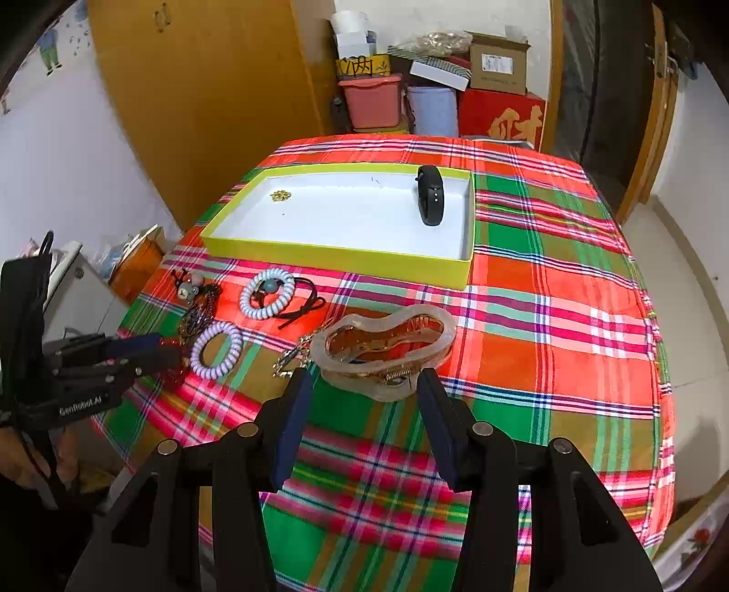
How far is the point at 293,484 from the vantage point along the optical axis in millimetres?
149

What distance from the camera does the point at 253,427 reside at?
0.077 meters

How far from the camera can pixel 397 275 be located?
0.227m

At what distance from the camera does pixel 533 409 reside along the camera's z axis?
154mm

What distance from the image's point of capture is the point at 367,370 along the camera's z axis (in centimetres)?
15.5

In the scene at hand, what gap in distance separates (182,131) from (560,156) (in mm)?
1987

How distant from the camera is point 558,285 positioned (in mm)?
206

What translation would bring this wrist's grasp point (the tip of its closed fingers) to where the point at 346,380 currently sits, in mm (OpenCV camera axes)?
(-11, 11, 44)

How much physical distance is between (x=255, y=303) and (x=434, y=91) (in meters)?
1.004

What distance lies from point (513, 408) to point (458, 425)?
10.9 cm

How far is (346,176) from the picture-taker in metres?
0.327

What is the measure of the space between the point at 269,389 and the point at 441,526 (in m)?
0.150

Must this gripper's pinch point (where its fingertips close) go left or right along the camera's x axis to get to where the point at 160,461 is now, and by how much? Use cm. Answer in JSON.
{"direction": "left", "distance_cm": 6.0}

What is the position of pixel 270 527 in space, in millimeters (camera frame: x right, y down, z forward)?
(-59, 141, 131)

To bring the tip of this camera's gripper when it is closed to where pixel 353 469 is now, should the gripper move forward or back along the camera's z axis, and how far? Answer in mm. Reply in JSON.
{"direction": "forward", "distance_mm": 23}

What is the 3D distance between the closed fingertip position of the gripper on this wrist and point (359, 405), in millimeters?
56

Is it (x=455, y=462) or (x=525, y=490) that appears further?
(x=525, y=490)

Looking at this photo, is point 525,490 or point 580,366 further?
point 580,366

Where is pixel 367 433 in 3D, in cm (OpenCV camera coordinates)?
(0.3, 8.1, 16.5)

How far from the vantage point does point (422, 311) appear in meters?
0.178

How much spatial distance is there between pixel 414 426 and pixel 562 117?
1.856 metres

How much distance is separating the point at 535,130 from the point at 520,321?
3.942 feet

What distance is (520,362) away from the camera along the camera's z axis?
0.176m

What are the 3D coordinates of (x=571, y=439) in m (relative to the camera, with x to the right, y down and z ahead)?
(0.141, 0.090, 0.134)

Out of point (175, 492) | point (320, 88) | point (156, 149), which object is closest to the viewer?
point (175, 492)

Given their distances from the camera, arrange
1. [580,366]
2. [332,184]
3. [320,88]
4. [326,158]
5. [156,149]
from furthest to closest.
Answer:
[156,149] → [320,88] → [326,158] → [332,184] → [580,366]

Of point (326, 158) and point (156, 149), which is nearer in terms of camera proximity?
point (326, 158)
